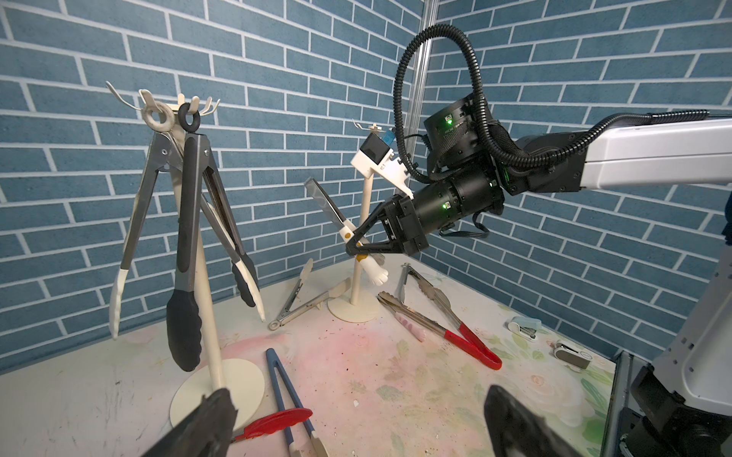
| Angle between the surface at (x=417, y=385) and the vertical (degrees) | 90 degrees |
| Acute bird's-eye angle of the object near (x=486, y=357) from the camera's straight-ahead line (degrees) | 55 degrees |
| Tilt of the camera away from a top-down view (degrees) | 69 degrees |
